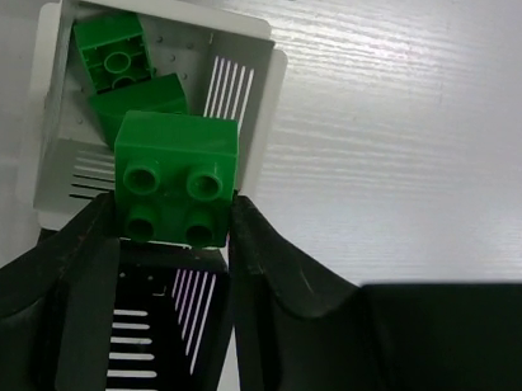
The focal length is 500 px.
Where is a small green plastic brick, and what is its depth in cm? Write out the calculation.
Location: (175, 160)
Endpoints: (168, 241), (179, 115)
Size in the image = sqrt((179 - 168)^2 + (241 - 115)^2) = 126 px
True size: about 3.6 cm
Depth = focal length * true size / size in the image = 500 * 3.6 / 126 = 14.3 cm
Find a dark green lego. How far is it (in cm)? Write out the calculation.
Location: (159, 94)
Endpoints: (99, 124), (182, 89)
Size in the image = sqrt((182 - 99)^2 + (124 - 89)^2) = 90 px
True size: about 4.5 cm
Depth = focal length * true size / size in the image = 500 * 4.5 / 90 = 25.0 cm
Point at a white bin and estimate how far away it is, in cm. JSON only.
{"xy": [226, 62], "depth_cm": 23.6}
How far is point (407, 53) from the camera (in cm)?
29.5
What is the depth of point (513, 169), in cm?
32.9
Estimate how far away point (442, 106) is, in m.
0.31
